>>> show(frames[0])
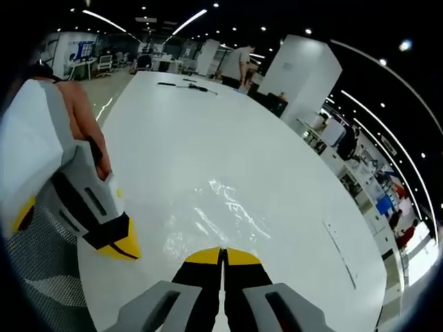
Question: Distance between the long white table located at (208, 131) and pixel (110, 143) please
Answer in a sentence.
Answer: Between the long white table located at (208, 131) and pixel (110, 143), the distance is 299mm.

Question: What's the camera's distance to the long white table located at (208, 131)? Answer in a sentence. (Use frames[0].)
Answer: Looking through the camera, the long white table located at (208, 131) is about 461mm away.

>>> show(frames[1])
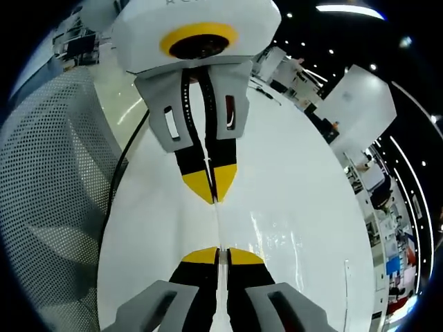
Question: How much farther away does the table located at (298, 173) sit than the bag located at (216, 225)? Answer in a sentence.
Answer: Taking the bag located at (216, 225) as the reference, the table located at (298, 173) is farther away by 203mm.

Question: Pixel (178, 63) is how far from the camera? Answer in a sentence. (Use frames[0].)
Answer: The distance from the camera to pixel (178, 63) comes out to 3437mm.

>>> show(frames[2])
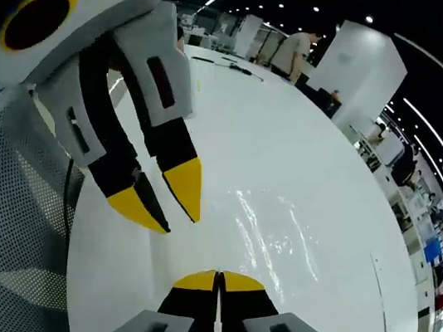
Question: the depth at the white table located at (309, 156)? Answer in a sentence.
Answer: Relative to the camera, the white table located at (309, 156) sits at a depth of 451mm.

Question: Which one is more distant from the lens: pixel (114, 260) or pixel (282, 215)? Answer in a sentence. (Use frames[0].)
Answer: Ranking pixel (114, 260) and pixel (282, 215) by depth, the farther comes out as pixel (282, 215).

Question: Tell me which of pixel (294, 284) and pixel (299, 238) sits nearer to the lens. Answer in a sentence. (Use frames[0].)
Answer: Between pixel (299, 238) and pixel (294, 284), the nearer to the camera turns out to be pixel (294, 284).

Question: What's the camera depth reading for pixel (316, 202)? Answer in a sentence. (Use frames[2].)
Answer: The camera sees pixel (316, 202) at a depth of 321mm.

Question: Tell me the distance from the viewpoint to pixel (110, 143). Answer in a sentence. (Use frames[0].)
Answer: From the lens, pixel (110, 143) is about 264mm away.

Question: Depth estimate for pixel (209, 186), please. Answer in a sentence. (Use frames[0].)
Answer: The distance between the lens and pixel (209, 186) is 297mm.

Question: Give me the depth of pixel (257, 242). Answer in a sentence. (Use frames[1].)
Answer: Measured from the camera, pixel (257, 242) is 210mm away.

